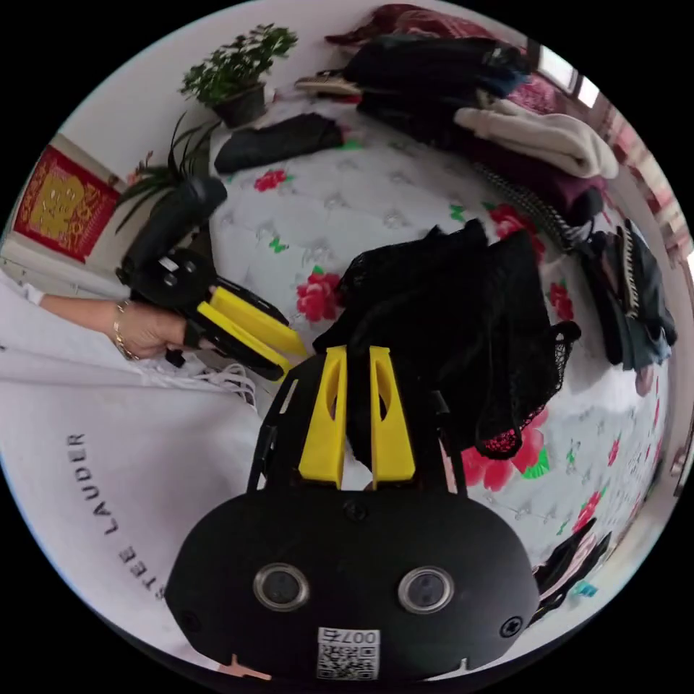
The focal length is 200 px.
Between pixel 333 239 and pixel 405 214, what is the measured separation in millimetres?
124

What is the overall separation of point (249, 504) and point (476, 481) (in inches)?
12.71

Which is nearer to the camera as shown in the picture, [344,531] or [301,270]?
[344,531]

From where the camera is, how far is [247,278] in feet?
0.956

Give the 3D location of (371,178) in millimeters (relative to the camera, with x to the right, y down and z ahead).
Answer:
(42, -319, 286)

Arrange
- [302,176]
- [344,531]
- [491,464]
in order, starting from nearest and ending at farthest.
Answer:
[344,531] < [491,464] < [302,176]

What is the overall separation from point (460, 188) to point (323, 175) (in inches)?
10.25

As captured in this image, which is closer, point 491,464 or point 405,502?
point 405,502

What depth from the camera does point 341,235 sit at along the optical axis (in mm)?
282

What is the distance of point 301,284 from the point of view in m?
0.282

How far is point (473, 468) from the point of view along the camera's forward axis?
23.6 centimetres

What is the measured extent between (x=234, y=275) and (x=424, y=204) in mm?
340

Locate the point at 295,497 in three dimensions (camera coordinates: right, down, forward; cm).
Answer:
(-1.5, 3.9, 4.7)

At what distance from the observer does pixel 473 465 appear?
0.775 ft

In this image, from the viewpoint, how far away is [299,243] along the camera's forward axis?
0.287 metres

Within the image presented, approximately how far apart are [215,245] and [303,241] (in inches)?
7.20

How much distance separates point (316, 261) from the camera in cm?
28.2

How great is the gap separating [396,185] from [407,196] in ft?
0.113

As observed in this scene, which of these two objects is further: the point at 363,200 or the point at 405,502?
the point at 363,200

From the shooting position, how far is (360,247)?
0.277 meters

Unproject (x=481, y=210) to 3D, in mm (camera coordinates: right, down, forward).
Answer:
(237, -257, 263)

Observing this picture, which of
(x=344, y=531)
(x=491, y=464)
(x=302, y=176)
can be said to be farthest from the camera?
(x=302, y=176)

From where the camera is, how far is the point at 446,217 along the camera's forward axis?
0.268 m
